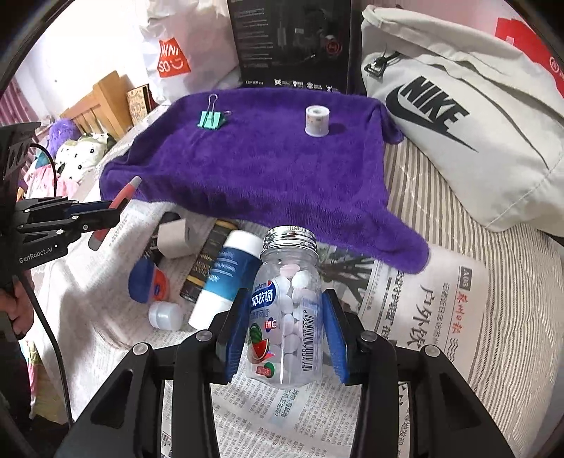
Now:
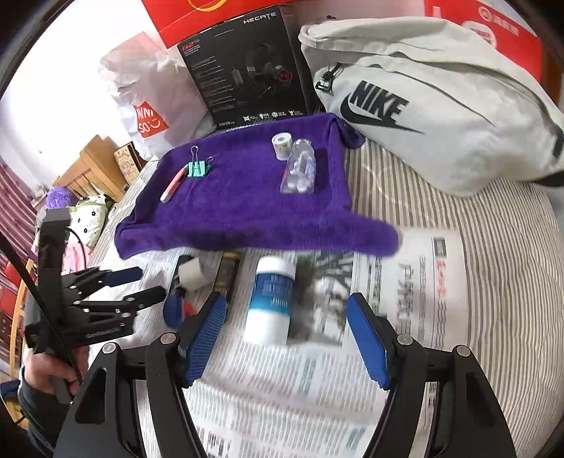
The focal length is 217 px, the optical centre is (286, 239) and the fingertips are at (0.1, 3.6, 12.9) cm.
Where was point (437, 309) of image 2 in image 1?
[448, 346]
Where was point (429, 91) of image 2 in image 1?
[493, 111]
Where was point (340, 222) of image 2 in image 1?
[373, 219]
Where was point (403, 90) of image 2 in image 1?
[464, 100]
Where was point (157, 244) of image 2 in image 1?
[144, 193]
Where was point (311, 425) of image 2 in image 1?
[284, 452]
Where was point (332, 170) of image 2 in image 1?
[368, 158]
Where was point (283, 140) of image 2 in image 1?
[318, 113]
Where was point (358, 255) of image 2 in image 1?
[379, 263]
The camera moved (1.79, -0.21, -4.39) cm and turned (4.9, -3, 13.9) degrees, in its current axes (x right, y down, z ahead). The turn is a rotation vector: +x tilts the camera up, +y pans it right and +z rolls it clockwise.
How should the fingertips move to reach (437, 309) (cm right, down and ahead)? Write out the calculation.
Same point in image 1: (448, 346)
Lens distortion: too large to triangulate
Estimated depth: about 15.0 cm
Right of the camera: about 13.2 cm
Down from the camera: about 6.1 cm
Offset = (right, down, depth) - fingertips = (13.2, 6.1, 15.0) - (0.1, 3.6, 12.9) = (13.1, 2.5, 2.1) cm
Is that point where the fingertips would close? no
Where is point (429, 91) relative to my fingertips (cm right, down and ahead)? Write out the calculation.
Same point in image 1: (493, 111)
Lens distortion: too large to triangulate
Estimated depth: about 14.7 cm
Right of the camera: about 14.7 cm
Down from the camera: about -15.3 cm
Offset = (right, down, depth) - fingertips = (14.7, -15.3, 14.7) - (0.1, 3.6, 12.9) = (14.6, -18.9, 1.8) cm
Is that point where the fingertips would close? no
